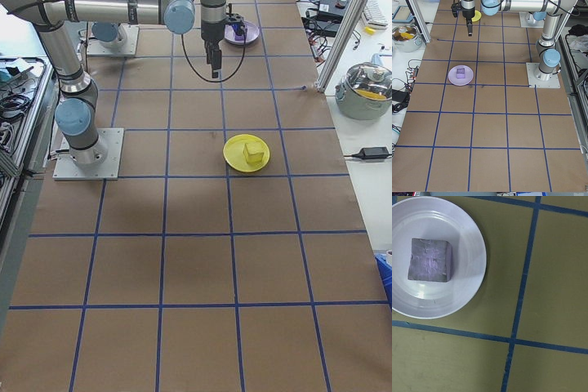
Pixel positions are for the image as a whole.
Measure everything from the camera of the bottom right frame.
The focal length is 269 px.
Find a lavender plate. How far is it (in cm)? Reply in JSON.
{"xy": [460, 289], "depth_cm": 46.6}
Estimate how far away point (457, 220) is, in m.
0.449
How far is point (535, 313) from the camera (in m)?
0.482
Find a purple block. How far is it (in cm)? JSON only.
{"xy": [430, 260], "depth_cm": 40.4}
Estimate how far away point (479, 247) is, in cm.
44.9
